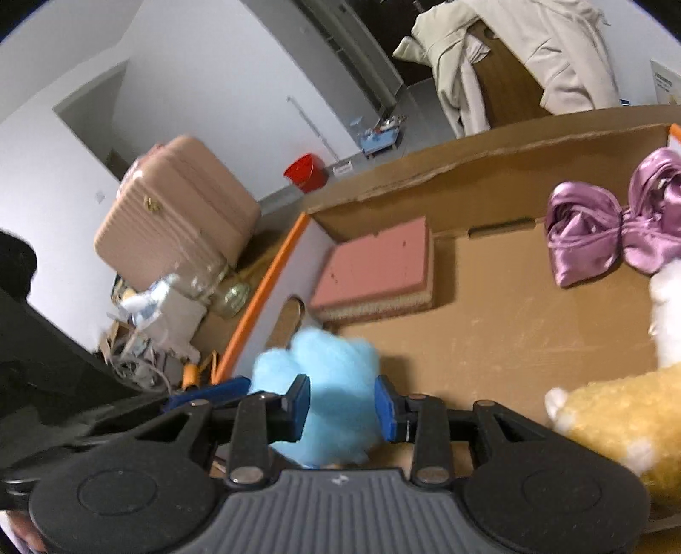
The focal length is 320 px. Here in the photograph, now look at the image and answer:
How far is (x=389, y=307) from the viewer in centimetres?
22.8

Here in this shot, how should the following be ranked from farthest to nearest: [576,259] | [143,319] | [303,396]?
[143,319], [576,259], [303,396]

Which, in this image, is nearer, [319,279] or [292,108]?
[319,279]

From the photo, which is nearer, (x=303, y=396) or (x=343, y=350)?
(x=303, y=396)

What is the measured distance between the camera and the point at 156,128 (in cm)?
262.3

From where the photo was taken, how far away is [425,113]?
2.558m

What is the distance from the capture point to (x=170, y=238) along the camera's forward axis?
1.428 feet

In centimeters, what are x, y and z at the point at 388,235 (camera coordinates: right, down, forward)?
(3.8, -5.9, 25.0)

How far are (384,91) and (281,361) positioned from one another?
3979 millimetres

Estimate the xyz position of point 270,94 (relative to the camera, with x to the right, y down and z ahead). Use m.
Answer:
(-0.593, -1.786, 2.161)

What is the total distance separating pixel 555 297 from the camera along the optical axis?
167 millimetres

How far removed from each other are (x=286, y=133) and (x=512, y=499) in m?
2.943

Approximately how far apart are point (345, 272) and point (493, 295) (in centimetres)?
11.6

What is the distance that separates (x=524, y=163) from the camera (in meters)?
0.172

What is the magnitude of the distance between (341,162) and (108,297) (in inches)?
89.16

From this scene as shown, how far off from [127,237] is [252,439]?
534 millimetres

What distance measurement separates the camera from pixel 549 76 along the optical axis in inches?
19.11

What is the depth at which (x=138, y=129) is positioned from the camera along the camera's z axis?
104.67 inches

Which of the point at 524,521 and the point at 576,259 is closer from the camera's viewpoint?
the point at 524,521

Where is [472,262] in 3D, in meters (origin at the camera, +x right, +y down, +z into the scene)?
(0.099, -0.035, 0.225)

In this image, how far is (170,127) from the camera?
2.603 meters

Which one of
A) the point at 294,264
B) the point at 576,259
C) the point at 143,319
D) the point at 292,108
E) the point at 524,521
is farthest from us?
the point at 292,108

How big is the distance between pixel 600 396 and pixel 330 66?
315.2 centimetres
